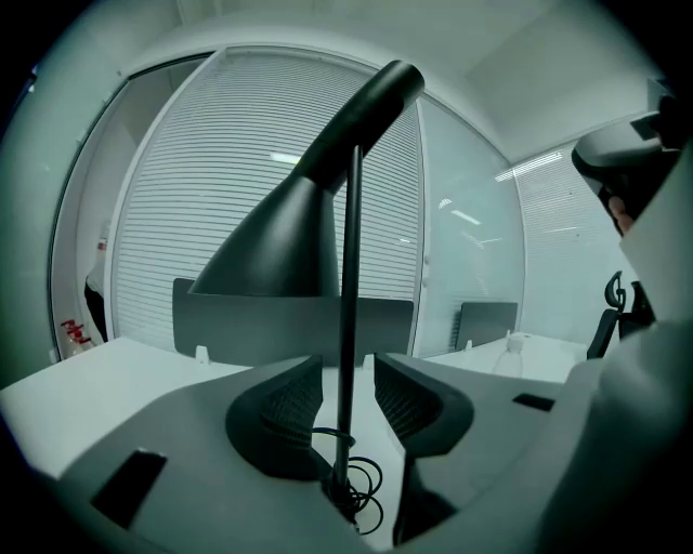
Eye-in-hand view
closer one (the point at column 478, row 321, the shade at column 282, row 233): The shade at column 282, row 233.
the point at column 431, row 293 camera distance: 641 millimeters.
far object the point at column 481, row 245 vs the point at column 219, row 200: The point at column 481, row 245.
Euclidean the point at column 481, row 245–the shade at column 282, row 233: 1047 millimeters.
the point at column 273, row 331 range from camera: 431 millimeters.
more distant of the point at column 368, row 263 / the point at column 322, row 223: The point at column 368, row 263.
